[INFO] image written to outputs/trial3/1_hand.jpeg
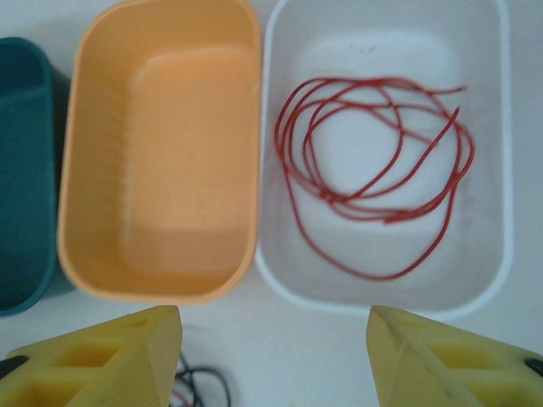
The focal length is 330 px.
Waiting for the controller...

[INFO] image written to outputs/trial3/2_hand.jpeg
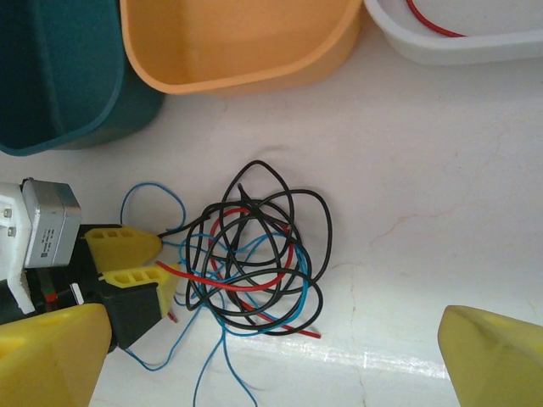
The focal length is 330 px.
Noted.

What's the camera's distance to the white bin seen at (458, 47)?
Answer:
16.3 centimetres
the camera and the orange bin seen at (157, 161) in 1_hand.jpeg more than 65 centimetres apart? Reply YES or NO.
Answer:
NO
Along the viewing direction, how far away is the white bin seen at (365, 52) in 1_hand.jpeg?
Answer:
29.4 centimetres
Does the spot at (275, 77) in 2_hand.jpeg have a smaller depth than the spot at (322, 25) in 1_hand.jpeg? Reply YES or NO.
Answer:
YES
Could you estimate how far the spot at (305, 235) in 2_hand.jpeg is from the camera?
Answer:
26.0 centimetres
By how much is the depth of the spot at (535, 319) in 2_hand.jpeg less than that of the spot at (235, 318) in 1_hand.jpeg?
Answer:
8.0 centimetres
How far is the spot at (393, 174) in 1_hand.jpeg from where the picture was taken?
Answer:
27.8 centimetres
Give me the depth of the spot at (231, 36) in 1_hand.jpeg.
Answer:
29.9 centimetres
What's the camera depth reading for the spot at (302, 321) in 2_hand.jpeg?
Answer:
26.5 centimetres
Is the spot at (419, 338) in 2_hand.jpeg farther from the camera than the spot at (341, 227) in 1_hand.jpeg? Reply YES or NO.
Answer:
NO
